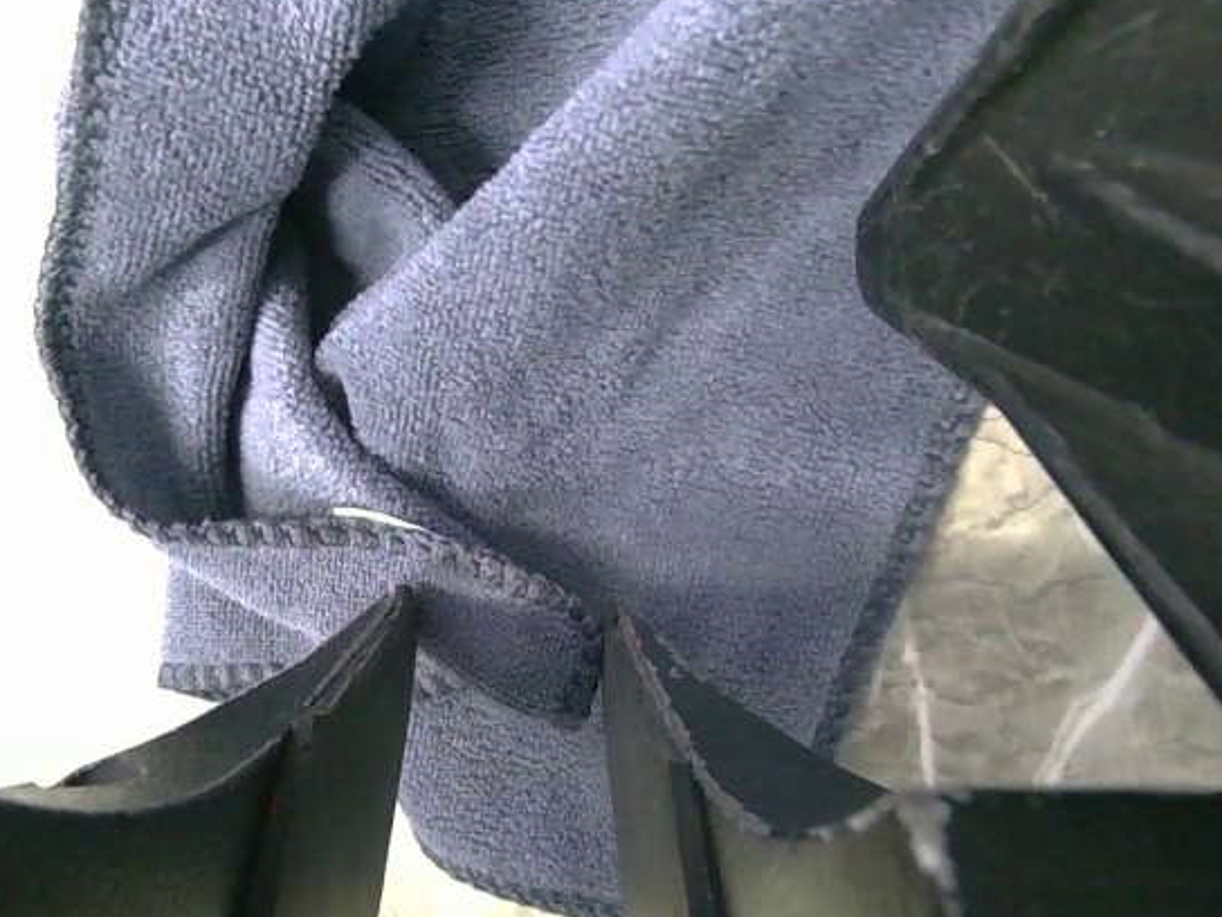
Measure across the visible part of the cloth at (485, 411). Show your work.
True span ≈ 14.0 cm
Edge pixels: (47, 365), (956, 461)
Span in the image = sqrt((956 - 47)^2 + (461 - 365)^2) = 914 px
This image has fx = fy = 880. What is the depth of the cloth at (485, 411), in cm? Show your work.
Depth = focal length * true span / span in the image = 880 * 14.0 / 914 = 13.5 cm
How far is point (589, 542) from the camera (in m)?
0.150
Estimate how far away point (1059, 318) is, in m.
0.076
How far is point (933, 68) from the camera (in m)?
0.114
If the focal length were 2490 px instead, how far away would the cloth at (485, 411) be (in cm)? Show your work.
Depth = focal length * true span / span in the image = 2490 * 14.0 / 914 = 38.1 cm
